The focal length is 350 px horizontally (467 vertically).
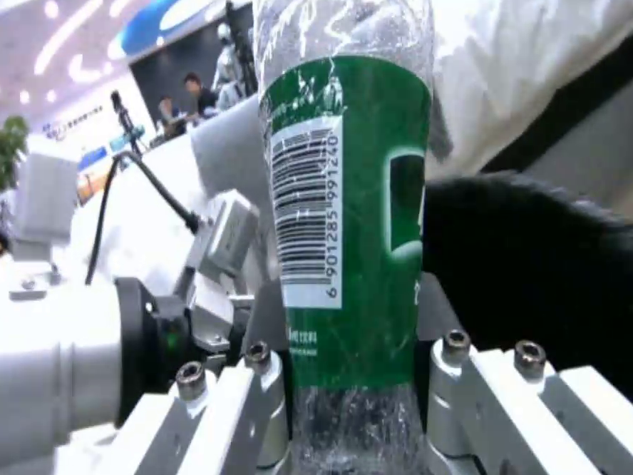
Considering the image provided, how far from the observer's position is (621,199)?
0.91m

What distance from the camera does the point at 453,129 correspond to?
0.65 m

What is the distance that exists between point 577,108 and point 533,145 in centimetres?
15.8

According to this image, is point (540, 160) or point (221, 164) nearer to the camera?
point (221, 164)

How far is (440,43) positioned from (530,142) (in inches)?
13.59

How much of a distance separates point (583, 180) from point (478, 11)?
1.596ft

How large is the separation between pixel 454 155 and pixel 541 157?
13.16 inches

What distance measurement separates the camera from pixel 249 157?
22.60 inches

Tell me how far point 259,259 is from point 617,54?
97.2 centimetres

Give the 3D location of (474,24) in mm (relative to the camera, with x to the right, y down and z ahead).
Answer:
(302, -306, 668)

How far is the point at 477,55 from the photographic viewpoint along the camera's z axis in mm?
665

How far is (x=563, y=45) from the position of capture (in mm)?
727

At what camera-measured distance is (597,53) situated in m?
0.80

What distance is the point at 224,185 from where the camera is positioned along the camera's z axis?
22.54 inches

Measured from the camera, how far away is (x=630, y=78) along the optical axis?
3.126 ft

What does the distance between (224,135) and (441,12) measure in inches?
16.99

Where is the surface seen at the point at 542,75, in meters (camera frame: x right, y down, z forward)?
(0.466, -0.250, 0.719)

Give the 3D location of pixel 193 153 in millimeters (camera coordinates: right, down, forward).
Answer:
(-205, -105, 585)

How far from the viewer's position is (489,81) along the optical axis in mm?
677
